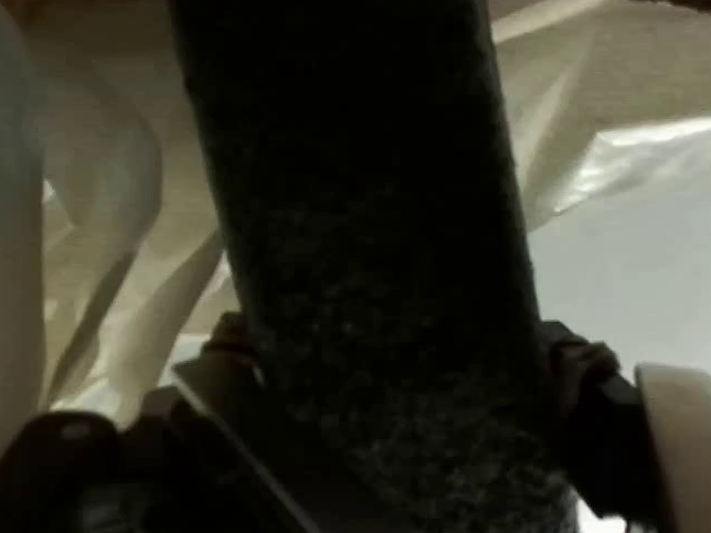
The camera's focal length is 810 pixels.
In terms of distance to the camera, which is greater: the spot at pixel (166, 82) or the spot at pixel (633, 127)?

The spot at pixel (633, 127).

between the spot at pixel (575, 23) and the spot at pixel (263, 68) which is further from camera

The spot at pixel (575, 23).

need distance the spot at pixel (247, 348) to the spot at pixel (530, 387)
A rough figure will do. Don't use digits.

Two inches.

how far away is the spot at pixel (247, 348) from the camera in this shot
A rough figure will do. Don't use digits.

Six inches.

